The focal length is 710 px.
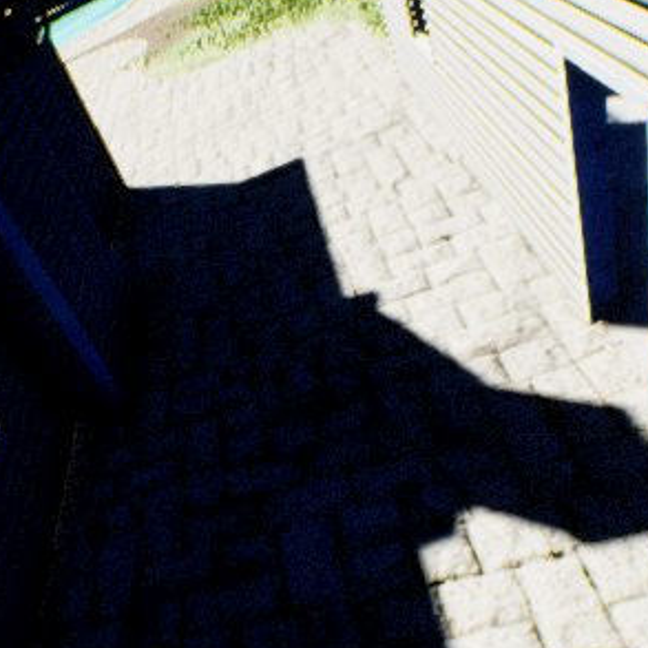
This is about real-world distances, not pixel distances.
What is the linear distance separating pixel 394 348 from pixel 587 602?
282cm

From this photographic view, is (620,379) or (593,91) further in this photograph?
(620,379)

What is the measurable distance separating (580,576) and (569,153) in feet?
9.06

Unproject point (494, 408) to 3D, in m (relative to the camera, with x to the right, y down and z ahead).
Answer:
(1.23, 0.67, 5.72)

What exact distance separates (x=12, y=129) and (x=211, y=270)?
2.97 m

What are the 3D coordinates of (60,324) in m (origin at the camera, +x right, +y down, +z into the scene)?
(-2.54, 0.00, 6.45)

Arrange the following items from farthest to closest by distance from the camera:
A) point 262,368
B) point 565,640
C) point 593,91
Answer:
point 262,368 > point 593,91 > point 565,640

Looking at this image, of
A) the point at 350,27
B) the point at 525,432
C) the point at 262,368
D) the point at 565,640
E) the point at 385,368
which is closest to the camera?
the point at 565,640

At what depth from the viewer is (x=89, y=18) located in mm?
33949

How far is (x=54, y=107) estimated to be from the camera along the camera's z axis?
1002 centimetres

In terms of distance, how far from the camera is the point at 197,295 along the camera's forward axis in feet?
27.8

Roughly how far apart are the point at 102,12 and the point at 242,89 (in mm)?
24237

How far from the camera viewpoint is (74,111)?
10903 mm

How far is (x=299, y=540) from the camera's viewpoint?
5.19 m

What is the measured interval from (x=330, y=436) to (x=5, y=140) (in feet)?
13.4

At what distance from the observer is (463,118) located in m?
8.28

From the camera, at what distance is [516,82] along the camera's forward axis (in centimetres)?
602

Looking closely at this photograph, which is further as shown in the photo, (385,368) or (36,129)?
(36,129)

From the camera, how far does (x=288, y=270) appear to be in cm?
824

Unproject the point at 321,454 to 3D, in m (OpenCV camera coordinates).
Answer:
(-0.06, 1.08, 5.82)

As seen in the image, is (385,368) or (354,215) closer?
(385,368)

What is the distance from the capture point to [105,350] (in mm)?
7093

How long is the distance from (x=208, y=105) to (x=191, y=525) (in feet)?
33.9
